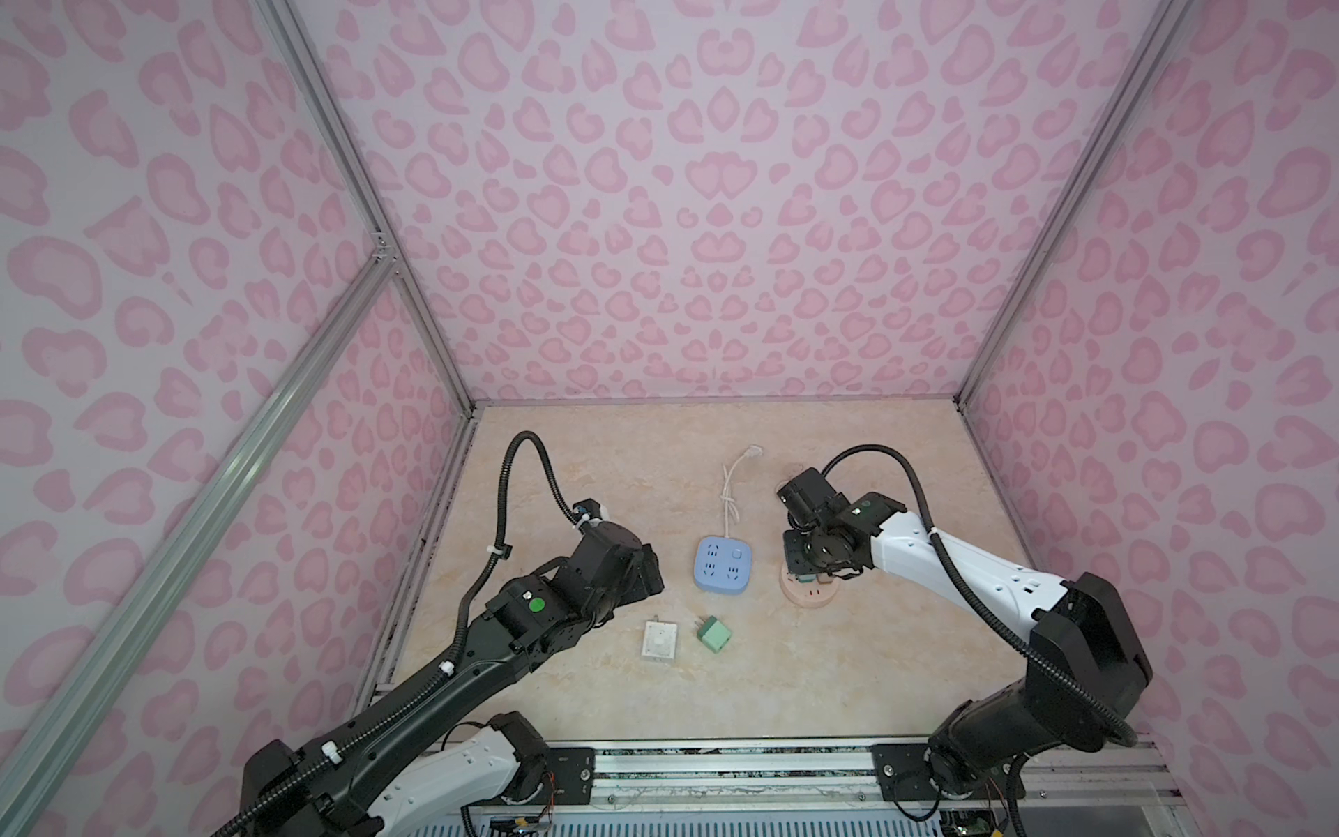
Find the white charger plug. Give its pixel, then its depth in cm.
(658, 637), 85.3 cm
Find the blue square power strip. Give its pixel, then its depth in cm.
(724, 564), 93.5 cm
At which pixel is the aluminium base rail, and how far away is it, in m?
(759, 780), 0.759 m
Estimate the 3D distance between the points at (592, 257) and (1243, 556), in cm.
106.5
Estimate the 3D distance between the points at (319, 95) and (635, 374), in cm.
69.9
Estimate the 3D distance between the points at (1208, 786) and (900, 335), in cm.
85.2
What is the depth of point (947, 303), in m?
1.074
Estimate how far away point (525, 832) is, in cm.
71.6
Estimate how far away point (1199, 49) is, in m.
0.691
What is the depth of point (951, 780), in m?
0.658
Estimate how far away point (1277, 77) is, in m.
0.606
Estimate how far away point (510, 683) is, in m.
0.502
